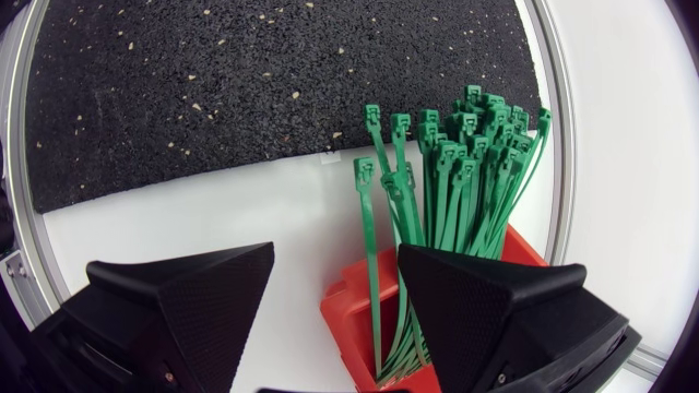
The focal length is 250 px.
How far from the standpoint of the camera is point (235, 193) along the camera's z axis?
156 millimetres

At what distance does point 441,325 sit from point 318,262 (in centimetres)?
12.6

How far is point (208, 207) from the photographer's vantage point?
0.494 ft

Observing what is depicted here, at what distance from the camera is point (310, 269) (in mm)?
182

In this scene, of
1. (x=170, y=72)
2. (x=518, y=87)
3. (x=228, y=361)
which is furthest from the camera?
(x=518, y=87)

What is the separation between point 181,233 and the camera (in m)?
0.146

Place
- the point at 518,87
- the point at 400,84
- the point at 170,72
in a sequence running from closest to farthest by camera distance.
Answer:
the point at 170,72, the point at 400,84, the point at 518,87

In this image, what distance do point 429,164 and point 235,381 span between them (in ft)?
0.855

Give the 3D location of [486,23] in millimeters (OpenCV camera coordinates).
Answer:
(167, -182, 201)

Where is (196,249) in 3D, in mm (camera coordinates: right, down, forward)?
(-101, 46, 151)

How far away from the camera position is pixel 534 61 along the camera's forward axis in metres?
0.260

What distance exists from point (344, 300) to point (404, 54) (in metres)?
0.179

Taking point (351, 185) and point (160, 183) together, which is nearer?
point (160, 183)

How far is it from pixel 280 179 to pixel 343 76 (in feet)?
0.271

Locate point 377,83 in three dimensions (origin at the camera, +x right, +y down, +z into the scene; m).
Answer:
(0.028, -0.073, 0.168)

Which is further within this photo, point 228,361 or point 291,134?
point 291,134

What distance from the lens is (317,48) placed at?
15.1 centimetres

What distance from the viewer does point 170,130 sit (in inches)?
5.03

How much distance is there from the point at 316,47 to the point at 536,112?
0.297m

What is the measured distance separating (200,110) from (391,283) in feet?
0.501

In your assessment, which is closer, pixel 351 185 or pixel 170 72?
pixel 170 72

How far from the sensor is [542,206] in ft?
0.980

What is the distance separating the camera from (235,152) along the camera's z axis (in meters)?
0.144
